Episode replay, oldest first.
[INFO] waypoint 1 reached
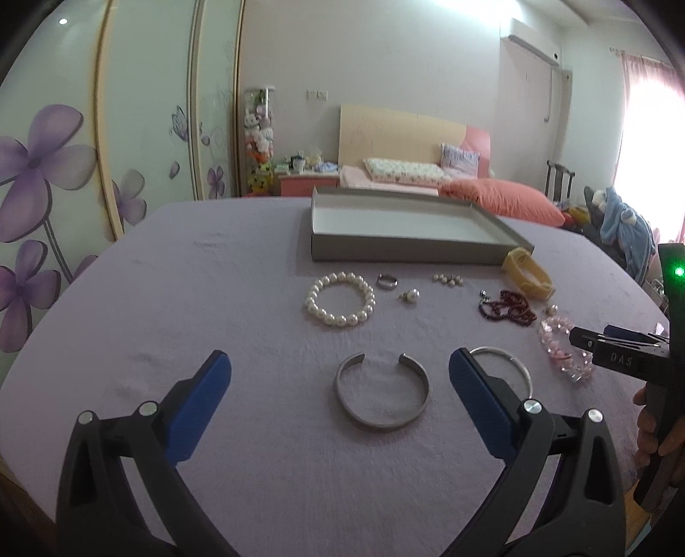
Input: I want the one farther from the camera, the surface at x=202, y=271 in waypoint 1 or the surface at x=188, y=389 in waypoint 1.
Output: the surface at x=202, y=271 in waypoint 1
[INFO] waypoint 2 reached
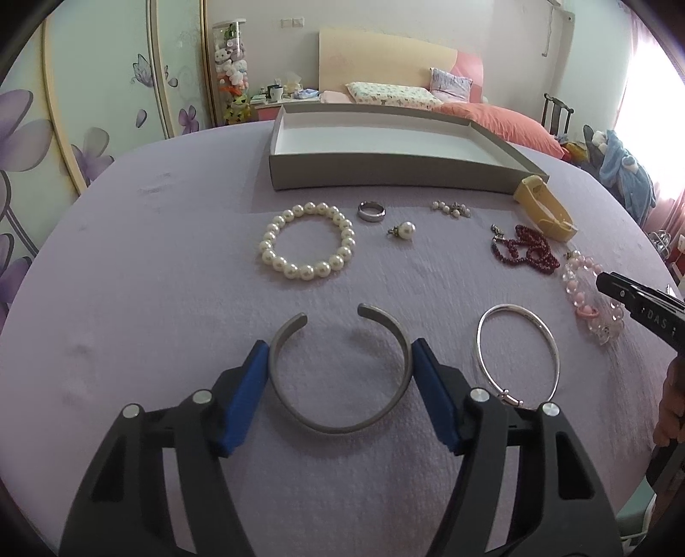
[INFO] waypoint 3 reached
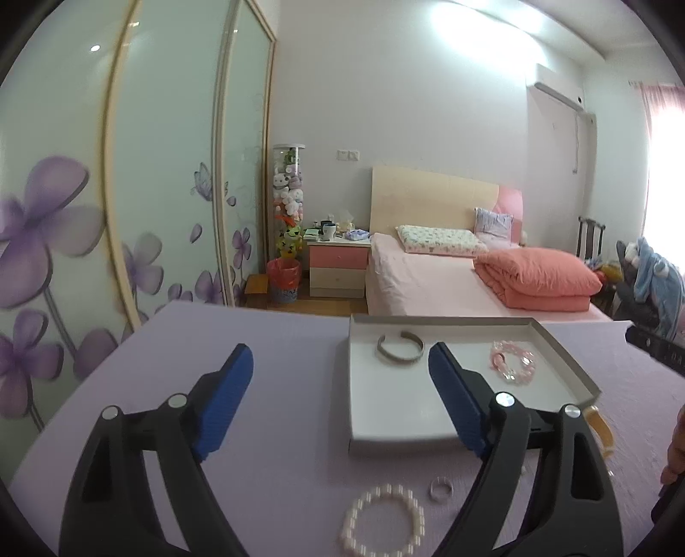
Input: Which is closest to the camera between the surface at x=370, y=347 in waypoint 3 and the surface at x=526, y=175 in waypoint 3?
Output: the surface at x=370, y=347 in waypoint 3
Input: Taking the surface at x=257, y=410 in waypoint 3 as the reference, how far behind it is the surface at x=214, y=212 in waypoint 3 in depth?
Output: approximately 105.7 cm
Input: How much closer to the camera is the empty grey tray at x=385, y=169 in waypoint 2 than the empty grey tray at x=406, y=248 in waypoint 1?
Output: 8.3 cm
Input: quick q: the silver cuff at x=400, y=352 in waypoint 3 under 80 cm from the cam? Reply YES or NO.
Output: YES
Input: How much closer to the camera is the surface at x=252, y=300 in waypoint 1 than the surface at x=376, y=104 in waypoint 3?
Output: 160.2 cm
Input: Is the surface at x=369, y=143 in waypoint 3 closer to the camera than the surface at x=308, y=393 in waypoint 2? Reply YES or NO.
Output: NO
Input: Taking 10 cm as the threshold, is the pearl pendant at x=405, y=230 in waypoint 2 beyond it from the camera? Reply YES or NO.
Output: YES
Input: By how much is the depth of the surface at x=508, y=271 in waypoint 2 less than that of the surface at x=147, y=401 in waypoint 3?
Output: 4.5 cm
